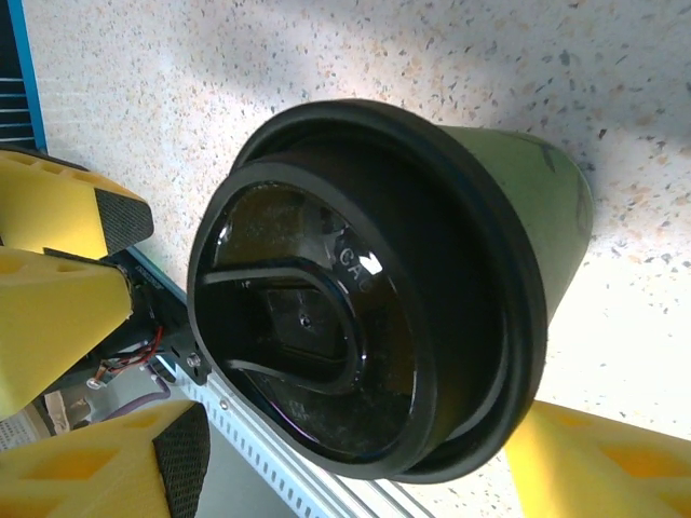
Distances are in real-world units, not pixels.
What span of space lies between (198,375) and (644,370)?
0.36 meters

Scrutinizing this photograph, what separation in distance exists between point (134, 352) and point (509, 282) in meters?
0.42

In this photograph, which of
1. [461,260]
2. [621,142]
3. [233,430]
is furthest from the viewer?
[233,430]

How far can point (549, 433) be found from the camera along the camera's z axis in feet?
0.24

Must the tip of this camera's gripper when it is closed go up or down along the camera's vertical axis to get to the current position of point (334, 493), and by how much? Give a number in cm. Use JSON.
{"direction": "down", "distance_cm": 14.5}

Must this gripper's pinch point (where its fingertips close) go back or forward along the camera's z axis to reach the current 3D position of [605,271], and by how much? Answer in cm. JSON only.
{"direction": "forward", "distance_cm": 6.6}

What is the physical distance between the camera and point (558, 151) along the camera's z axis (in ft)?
0.48

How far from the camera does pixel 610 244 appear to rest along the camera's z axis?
15.5 cm

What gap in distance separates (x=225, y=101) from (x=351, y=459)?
24.8cm

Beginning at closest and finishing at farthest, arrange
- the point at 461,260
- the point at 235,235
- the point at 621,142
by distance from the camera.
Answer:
the point at 461,260, the point at 235,235, the point at 621,142

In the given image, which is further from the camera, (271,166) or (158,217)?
(158,217)

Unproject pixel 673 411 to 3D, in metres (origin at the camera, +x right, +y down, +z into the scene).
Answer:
(0.124, 0.056, 0.159)

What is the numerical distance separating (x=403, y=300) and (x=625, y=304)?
13.4 cm

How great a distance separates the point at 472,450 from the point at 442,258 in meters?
0.04

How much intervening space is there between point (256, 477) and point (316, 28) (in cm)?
39.2

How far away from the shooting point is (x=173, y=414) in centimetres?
8.1

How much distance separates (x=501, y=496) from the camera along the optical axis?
0.733ft

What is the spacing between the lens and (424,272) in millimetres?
65

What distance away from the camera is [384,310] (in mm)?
70

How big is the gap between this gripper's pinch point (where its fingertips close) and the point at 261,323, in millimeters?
31

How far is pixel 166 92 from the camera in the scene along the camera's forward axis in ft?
1.02

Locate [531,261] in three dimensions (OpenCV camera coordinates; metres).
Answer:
(0.031, 0.000, 0.070)

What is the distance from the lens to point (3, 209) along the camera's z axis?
15.8 cm

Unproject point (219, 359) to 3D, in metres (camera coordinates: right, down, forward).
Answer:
(-0.031, 0.024, 0.104)

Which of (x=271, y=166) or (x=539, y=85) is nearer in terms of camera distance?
(x=271, y=166)

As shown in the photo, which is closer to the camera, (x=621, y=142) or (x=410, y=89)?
(x=621, y=142)

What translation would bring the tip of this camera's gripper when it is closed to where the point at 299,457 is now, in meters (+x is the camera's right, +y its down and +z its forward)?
(-0.040, 0.124, 0.251)
